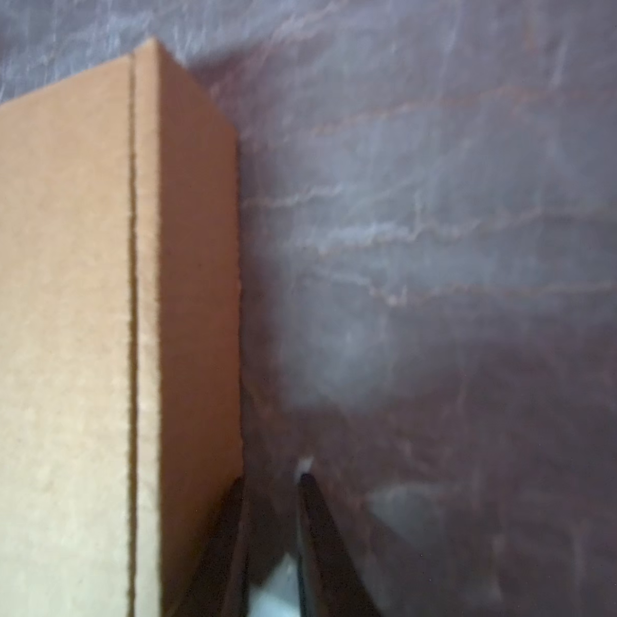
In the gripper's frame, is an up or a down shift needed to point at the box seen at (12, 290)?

Up.

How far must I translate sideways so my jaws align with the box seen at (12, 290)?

6.4 centimetres left.

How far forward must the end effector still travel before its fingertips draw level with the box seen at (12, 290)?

Roughly 1.9 centimetres.

